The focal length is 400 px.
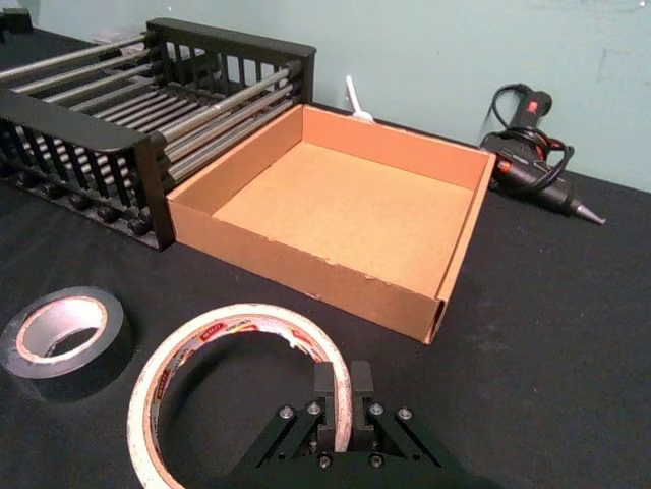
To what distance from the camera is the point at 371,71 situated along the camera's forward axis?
0.473 meters

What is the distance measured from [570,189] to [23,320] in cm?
40.7

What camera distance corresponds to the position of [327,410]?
0.154m

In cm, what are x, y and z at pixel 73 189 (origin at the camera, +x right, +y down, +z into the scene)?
(-20.0, -4.7, 31.2)

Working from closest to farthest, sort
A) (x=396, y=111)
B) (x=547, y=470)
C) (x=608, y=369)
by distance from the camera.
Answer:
(x=547, y=470), (x=608, y=369), (x=396, y=111)

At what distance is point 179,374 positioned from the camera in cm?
22.0

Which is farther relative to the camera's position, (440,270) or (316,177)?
(316,177)

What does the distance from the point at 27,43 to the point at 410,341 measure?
790 millimetres

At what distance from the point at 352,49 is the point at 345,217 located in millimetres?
250

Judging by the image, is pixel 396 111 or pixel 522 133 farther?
pixel 396 111

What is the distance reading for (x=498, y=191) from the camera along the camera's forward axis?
0.379 meters

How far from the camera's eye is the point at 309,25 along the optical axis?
0.479 metres

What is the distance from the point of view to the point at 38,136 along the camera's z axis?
381 mm

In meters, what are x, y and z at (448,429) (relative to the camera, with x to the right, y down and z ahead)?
(0.062, 0.092, 0.204)

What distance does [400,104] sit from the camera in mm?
477

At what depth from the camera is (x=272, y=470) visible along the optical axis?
0.118 meters

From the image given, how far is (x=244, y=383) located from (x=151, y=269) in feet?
0.377

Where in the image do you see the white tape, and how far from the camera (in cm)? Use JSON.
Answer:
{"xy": [239, 378], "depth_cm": 22.0}
